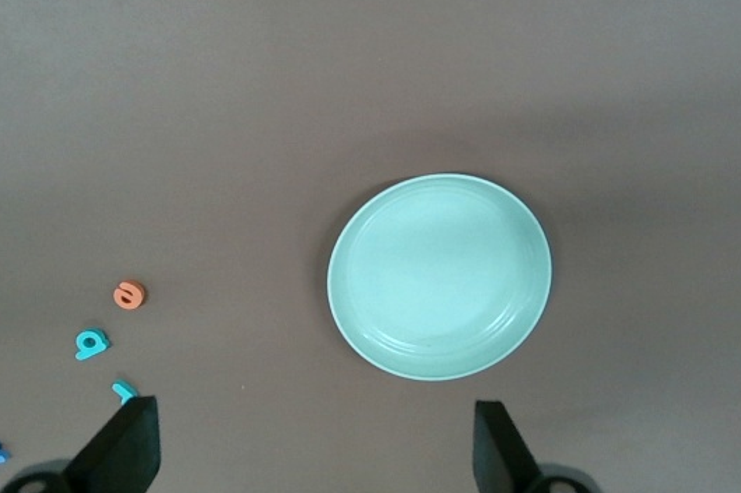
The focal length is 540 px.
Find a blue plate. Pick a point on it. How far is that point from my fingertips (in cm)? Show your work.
Where the fingertips would meet: at (321, 412), depth ≈ 16.4 cm
Blue plate: at (442, 263), depth ≈ 49.3 cm
Ahead = object depth - fingertip depth = 49.3 - 16.4 = 32.9 cm
Right of the fingertips ≈ 8.9 cm
Down from the fingertips ≈ -1.7 cm
Distance = √(ahead² + right² + down²) = √(32.9² + 8.9² + (-1.7)²) = 34.1 cm
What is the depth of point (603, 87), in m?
0.455
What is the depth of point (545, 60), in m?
0.446
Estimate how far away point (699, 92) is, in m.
0.459
